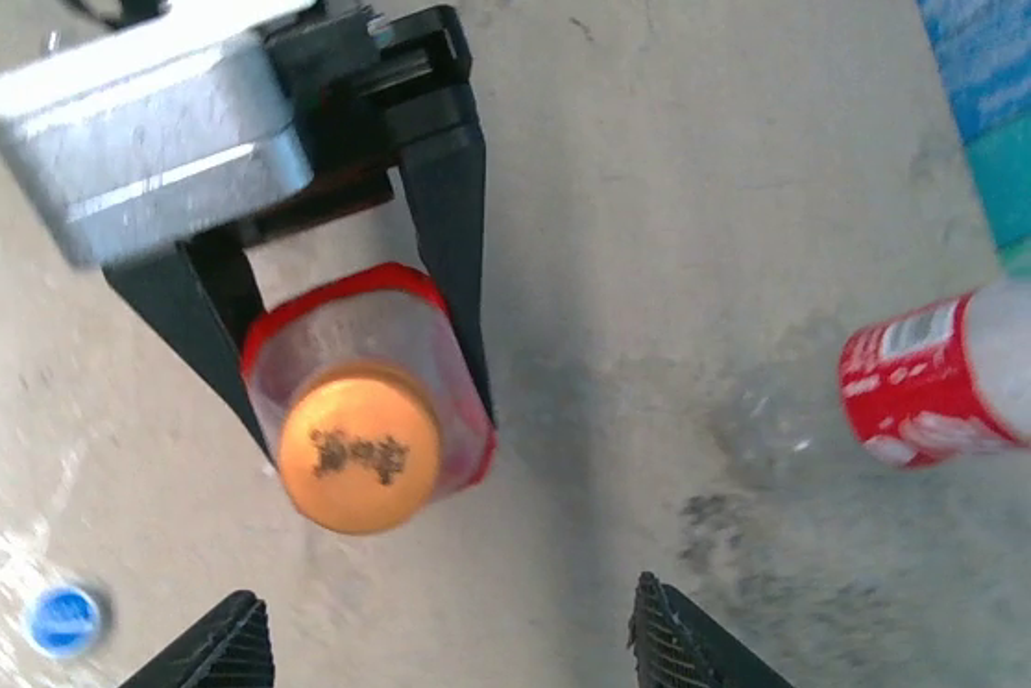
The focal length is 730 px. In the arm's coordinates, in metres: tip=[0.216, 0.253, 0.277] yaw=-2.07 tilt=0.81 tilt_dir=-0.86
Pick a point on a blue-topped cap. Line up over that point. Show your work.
Blue-topped cap: at (63, 622)
Going straight down, the gripper lands at: (259, 588)
Offset right in the image ≈ -0.082 m
Offset up in the image ≈ -0.013 m
Image right, in the arm's axes = (cos(yaw), sin(yaw)) = (cos(-2.07), sin(-2.07)) = (-0.479, -0.878)
Image up, in the arm's axes = (-sin(yaw), cos(yaw)) = (0.878, -0.479)
Move = offset right × image right + offset up × image up = -0.082 × (-0.479, -0.878) + (-0.013) × (0.878, -0.479) = (0.028, 0.078) m
Target = tip + move = (0.216, 0.253) + (0.028, 0.078) = (0.244, 0.331) m
Length of the move = √(0.028² + 0.078²) = 0.083 m
Lined up to begin with (within 0.02 m)? 0.083 ≥ 0.02, so no
